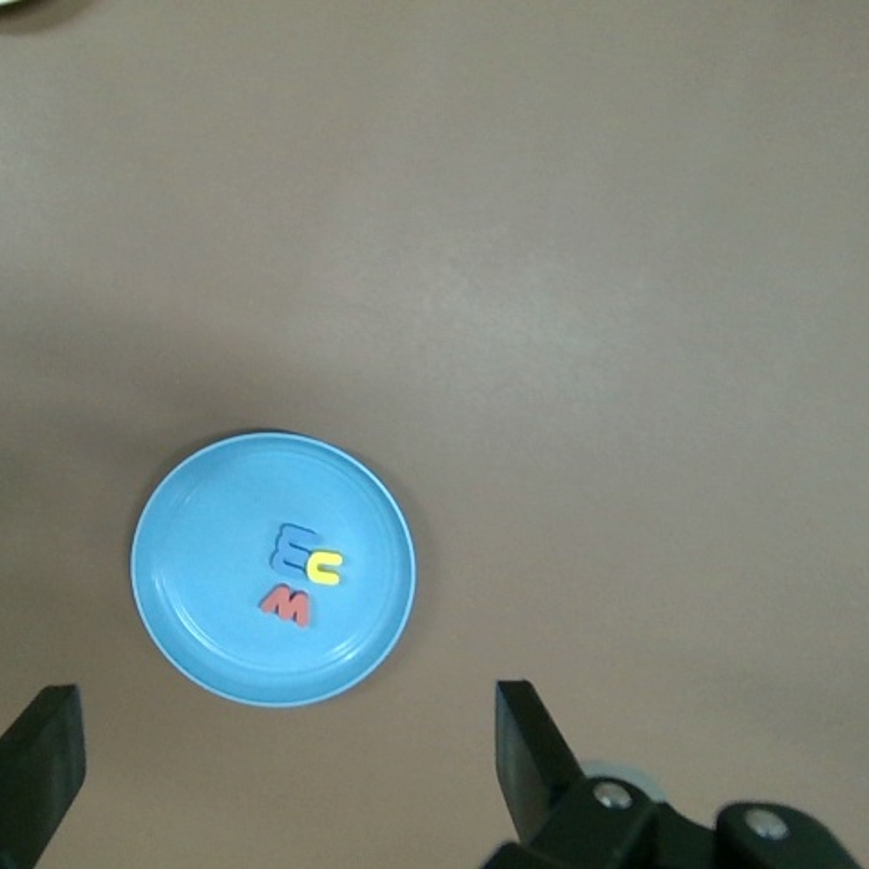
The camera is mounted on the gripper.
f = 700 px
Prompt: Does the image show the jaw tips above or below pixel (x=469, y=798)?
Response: Above.

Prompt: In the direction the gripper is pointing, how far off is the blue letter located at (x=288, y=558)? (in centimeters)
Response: 33.1 cm.

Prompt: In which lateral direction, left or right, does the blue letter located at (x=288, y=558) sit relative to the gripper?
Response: Left.

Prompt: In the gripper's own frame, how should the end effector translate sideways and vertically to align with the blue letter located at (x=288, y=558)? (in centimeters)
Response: Left by 2.1 cm, down by 6.5 cm.

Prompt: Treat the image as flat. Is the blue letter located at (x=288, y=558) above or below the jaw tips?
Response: Above.

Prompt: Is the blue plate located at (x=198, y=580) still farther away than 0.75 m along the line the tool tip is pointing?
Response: No.

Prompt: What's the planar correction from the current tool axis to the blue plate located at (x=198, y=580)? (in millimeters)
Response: Left by 86 mm, down by 82 mm.

